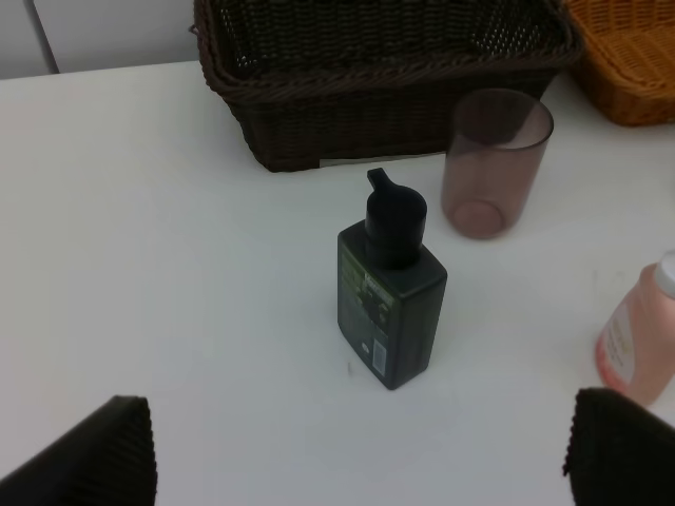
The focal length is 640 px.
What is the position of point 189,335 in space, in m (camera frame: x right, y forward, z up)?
(-0.105, 0.435, -0.053)

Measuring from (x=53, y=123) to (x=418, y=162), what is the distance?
32.6cm

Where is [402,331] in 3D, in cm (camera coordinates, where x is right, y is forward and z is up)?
(3.3, 35.6, -4.1)

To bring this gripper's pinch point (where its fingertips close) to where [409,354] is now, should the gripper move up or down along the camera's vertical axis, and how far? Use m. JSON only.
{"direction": "down", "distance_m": 0.028}

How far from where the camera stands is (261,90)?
45.4 centimetres

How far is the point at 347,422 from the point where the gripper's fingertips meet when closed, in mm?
281

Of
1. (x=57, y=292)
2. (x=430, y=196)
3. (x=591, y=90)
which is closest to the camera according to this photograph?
(x=57, y=292)

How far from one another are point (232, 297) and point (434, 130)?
217 millimetres

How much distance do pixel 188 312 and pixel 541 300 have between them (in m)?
0.250

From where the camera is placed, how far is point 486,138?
47.7 centimetres

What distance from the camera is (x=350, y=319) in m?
0.407

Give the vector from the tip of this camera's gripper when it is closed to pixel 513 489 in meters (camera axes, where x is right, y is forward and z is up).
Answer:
(0.094, 0.246, -0.103)

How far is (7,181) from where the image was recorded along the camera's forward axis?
52.7cm

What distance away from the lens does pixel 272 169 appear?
1.759 ft

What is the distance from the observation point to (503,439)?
39.1 centimetres

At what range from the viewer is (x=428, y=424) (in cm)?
39.6

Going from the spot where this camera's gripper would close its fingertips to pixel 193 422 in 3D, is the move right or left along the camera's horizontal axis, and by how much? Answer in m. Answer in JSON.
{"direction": "left", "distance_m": 0.095}

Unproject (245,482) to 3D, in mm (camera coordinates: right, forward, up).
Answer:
(-57, 371, -130)

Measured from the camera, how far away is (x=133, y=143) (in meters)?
0.561

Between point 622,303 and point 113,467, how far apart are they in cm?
35.4

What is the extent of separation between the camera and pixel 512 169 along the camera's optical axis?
1.416ft

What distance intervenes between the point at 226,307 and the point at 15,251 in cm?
16.8

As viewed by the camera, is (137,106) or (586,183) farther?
(137,106)

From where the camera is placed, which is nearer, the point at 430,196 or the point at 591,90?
the point at 430,196

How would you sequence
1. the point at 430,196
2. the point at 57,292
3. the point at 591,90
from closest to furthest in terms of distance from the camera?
the point at 57,292, the point at 430,196, the point at 591,90

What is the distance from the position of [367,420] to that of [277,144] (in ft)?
0.755
